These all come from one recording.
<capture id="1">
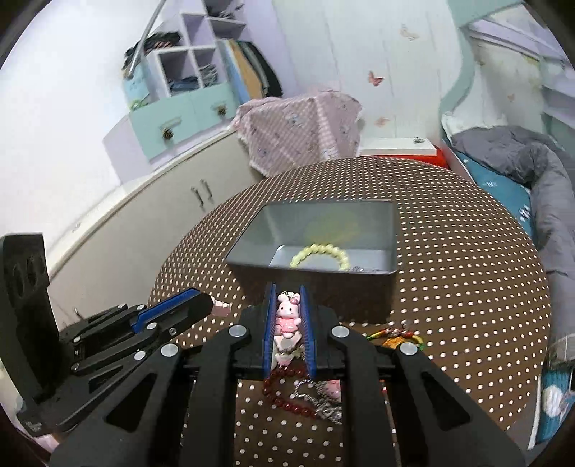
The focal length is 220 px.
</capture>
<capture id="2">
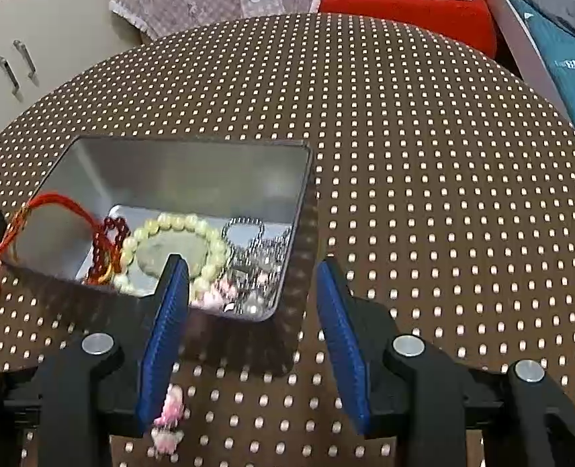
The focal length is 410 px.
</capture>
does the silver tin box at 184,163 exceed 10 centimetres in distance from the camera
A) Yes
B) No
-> A
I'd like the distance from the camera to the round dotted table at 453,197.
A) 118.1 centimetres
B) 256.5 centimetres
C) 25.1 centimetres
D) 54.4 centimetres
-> C
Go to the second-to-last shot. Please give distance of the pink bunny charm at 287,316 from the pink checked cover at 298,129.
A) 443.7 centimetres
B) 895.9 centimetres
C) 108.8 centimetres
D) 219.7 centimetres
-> C
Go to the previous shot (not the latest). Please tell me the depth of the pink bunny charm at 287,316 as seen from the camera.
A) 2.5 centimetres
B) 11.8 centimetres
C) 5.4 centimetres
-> B
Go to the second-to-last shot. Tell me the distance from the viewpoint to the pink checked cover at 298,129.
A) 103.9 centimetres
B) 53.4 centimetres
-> A
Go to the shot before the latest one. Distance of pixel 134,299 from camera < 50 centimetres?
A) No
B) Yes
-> A
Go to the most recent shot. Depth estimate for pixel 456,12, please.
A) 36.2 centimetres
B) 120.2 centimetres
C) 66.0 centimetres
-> B
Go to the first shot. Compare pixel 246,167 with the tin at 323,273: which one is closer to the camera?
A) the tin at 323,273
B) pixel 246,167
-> A
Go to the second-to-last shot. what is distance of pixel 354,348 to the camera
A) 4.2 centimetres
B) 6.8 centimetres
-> B
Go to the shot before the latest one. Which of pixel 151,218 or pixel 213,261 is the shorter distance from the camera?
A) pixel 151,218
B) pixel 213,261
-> B
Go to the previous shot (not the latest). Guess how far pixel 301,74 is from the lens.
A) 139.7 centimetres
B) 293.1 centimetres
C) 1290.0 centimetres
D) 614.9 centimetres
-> A
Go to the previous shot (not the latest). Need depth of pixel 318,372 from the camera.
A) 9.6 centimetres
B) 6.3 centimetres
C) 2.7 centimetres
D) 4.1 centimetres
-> B
